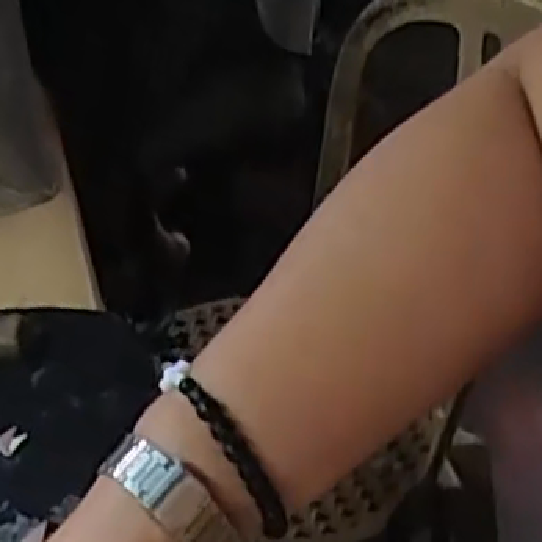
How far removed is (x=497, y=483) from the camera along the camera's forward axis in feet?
4.537

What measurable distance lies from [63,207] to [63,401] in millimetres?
215

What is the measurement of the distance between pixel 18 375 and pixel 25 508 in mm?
88

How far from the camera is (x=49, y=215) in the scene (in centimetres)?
66.7

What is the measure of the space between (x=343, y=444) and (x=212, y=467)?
46 millimetres

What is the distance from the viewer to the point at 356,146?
3.689 ft

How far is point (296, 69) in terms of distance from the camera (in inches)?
50.44

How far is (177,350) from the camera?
1.132m

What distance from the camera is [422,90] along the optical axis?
3.543ft

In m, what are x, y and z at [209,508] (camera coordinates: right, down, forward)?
(-0.019, 0.069, 0.289)

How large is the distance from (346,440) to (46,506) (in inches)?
7.40

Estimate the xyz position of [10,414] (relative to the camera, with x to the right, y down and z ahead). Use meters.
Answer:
(-0.133, 0.073, 0.490)

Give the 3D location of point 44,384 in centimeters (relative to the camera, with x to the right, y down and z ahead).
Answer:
(-12.0, 6.0, 50.9)

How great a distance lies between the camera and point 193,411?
30.0 centimetres

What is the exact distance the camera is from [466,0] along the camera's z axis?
964mm

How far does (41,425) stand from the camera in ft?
1.592
